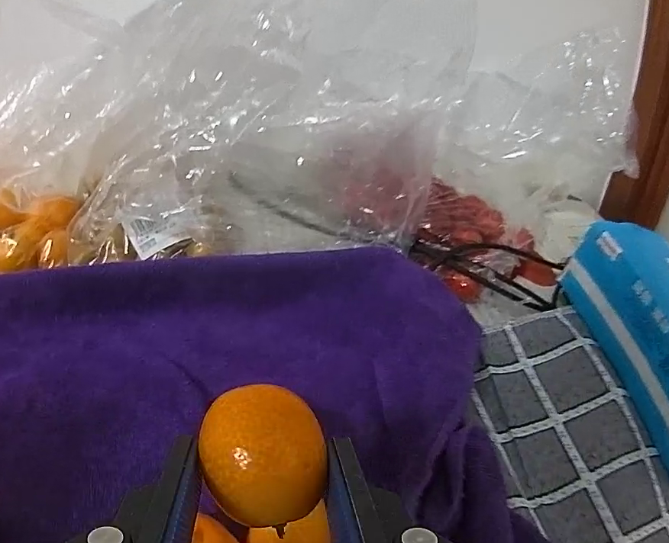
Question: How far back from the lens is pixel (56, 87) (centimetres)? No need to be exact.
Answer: 27

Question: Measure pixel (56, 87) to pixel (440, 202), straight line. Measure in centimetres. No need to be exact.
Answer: 28

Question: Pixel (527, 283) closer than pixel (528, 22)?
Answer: yep

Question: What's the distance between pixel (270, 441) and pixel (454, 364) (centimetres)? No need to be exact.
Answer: 13

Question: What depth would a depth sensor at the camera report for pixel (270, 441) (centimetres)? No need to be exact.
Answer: 10

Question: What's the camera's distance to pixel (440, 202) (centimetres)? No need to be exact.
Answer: 33

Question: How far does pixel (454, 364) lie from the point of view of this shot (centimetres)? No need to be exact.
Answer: 21

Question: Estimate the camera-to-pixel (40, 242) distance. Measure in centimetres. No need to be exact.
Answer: 28

